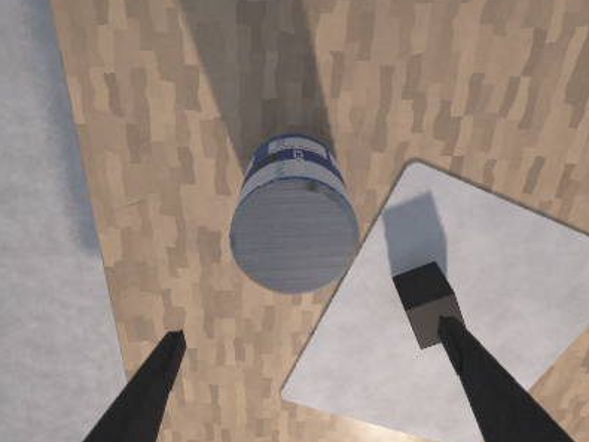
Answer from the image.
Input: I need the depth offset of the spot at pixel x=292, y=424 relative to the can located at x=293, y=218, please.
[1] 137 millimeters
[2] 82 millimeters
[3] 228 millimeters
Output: 3
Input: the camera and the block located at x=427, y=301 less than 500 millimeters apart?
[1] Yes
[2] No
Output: 1
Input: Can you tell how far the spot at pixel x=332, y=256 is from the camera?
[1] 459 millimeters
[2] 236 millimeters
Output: 2
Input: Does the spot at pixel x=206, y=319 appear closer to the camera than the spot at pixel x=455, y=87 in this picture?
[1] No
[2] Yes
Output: 1
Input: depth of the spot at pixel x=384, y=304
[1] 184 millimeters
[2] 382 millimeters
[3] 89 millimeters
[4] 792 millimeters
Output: 2
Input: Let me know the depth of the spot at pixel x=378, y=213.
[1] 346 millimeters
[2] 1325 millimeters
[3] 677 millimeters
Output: 1
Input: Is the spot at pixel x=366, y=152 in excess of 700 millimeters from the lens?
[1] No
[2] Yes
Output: 1
